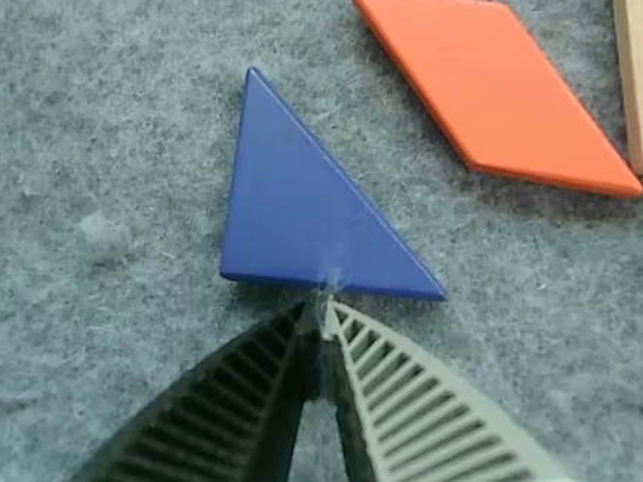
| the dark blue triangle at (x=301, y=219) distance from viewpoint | 13.4cm |
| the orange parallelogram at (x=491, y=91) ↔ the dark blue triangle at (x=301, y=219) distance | 4.6cm |
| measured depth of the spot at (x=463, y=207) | 13.9cm |
